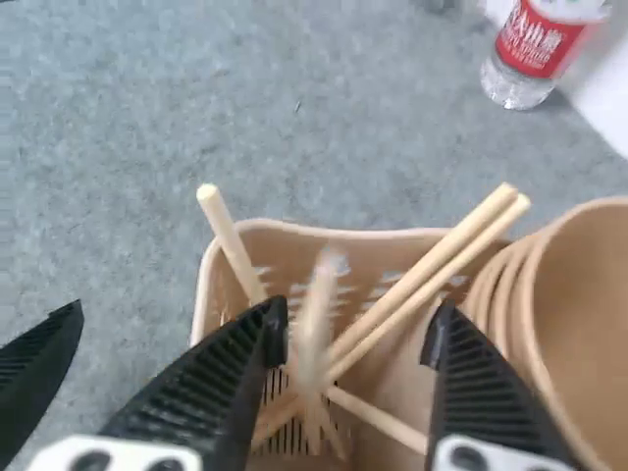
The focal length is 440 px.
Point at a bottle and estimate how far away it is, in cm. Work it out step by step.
Position in the image: (542, 36)
Edge pixels: (508, 19), (567, 64)
Size in the image = √((567 - 508)² + (64 - 19)²) = 74 px
Physical size ≈ 6.1 cm
Depth = focal length × physical size / size in the image = 440 × 6.1 / 74 = 36.3 cm
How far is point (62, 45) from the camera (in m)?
0.395
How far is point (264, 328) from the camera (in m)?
0.115
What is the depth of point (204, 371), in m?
0.096
